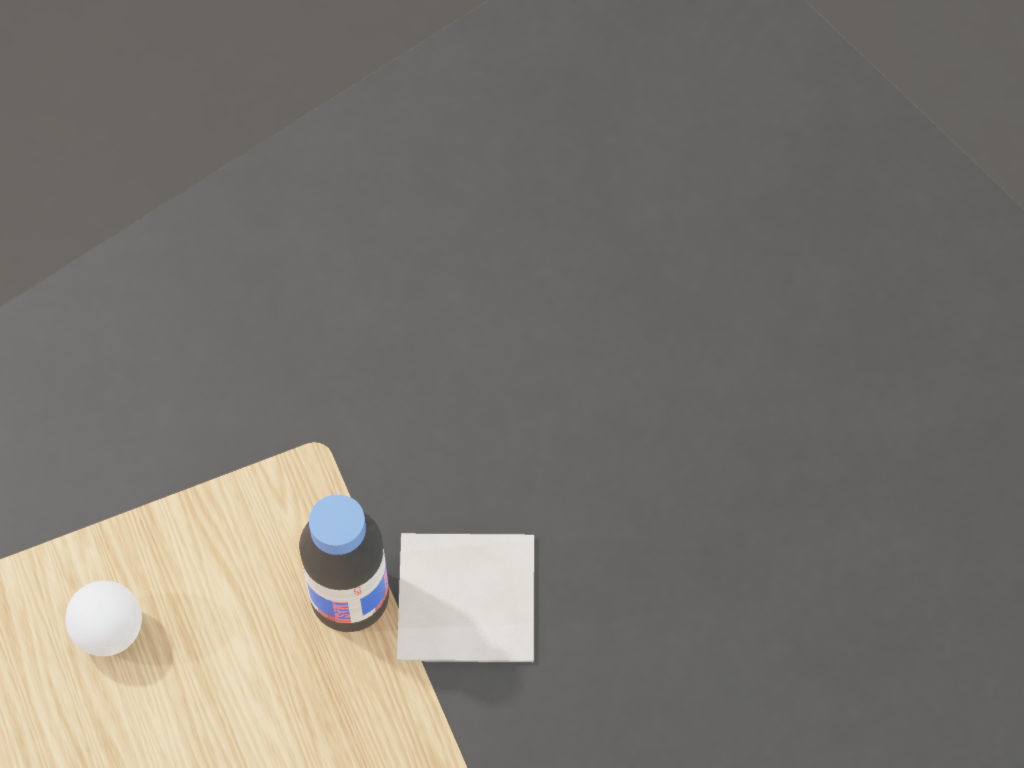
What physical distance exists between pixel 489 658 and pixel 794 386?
258 millimetres

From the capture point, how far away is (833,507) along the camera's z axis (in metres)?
1.280

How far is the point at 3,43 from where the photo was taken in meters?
2.390

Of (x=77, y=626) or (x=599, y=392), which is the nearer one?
(x=77, y=626)

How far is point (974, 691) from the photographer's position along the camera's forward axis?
1227 mm

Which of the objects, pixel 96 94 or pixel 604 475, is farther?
pixel 96 94

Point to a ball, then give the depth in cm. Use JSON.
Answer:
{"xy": [103, 618], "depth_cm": 120.1}

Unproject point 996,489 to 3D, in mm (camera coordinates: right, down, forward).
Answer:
(291, 63, 1286)

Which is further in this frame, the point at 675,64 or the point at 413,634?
the point at 675,64

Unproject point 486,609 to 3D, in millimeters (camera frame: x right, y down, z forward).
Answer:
(-15, 131, 1245)

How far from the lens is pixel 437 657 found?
1232mm

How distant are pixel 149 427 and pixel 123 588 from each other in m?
0.123

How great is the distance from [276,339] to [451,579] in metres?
0.196

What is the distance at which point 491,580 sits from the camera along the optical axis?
1.254m

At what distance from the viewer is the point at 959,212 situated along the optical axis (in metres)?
1.375

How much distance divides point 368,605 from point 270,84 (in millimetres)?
1251

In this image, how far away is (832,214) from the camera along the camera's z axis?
1374 millimetres

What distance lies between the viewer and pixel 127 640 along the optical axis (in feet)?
3.979
